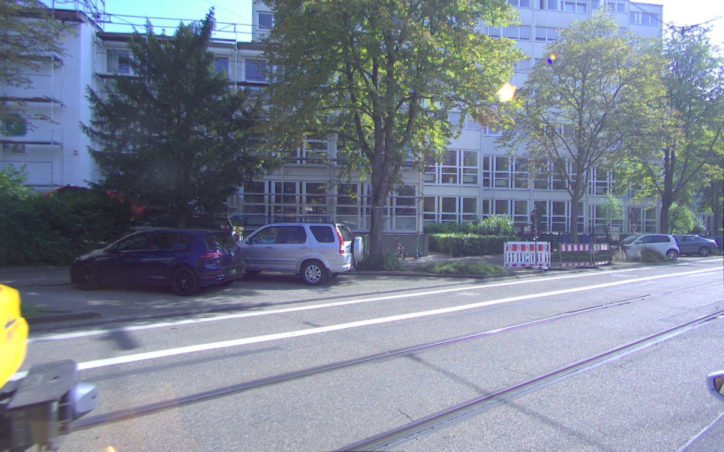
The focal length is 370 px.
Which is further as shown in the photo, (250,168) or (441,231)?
(441,231)

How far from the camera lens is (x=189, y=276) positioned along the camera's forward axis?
26.8 ft

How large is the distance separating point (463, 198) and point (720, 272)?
71.1 ft

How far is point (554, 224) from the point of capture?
89.1 feet

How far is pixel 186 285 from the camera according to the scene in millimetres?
8728

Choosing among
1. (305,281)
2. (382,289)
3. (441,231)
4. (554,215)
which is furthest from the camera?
(554,215)

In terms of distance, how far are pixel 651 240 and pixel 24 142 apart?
112 ft

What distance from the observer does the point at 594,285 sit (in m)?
9.80

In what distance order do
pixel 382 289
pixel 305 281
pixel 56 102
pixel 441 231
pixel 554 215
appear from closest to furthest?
pixel 56 102 < pixel 382 289 < pixel 305 281 < pixel 441 231 < pixel 554 215

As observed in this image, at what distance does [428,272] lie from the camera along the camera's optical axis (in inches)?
470

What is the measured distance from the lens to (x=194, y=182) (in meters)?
12.8

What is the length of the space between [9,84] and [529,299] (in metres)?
8.22

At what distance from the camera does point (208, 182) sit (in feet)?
41.6

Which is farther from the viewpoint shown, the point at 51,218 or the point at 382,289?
the point at 51,218

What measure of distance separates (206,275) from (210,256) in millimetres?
422

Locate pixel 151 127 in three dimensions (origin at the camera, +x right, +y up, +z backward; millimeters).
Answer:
(-7336, 3361, -12752)

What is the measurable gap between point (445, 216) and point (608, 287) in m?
21.3

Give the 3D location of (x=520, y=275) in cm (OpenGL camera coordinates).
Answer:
(513, -147, -1220)

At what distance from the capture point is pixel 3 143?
18194 mm

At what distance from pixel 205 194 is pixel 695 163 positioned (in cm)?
3255

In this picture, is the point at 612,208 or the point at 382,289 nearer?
the point at 382,289

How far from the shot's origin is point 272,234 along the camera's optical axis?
1060 centimetres

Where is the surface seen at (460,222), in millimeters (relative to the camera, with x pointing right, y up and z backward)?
(7238, 497, -28081)
